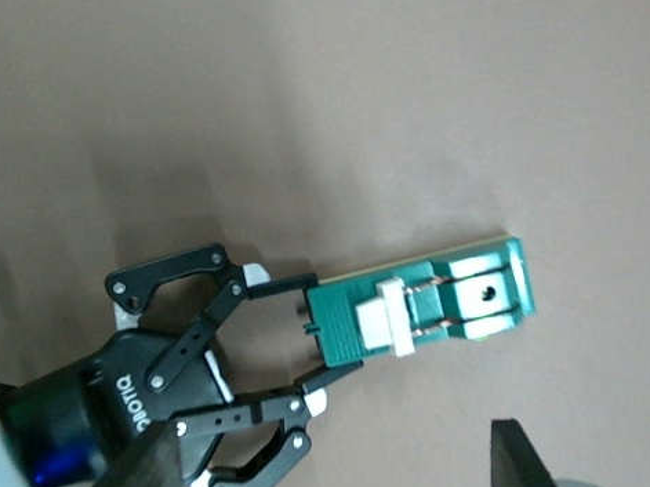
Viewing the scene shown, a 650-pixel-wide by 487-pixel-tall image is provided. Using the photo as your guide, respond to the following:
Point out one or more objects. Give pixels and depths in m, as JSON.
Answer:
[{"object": "load switch", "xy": [445, 302], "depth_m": 0.275}]

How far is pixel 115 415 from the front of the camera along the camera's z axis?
0.263m

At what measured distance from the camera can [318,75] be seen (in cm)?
30.6

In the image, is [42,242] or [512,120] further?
[42,242]

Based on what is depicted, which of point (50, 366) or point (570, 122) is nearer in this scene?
point (570, 122)

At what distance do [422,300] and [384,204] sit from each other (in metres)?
0.062

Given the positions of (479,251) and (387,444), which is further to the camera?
(387,444)

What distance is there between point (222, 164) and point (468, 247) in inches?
5.81

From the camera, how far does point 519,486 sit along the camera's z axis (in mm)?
120

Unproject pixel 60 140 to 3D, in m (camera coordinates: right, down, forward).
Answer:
(-0.150, -0.059, 0.318)

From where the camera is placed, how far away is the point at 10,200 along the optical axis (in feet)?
1.055

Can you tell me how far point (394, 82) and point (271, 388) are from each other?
193 millimetres

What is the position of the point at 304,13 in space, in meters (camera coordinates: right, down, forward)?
(-0.011, -0.131, 0.305)

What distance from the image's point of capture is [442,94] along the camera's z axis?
0.303m

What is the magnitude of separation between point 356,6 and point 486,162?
0.381ft

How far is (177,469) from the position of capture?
0.150 meters

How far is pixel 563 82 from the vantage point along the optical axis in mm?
298

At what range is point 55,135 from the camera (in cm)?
31.8
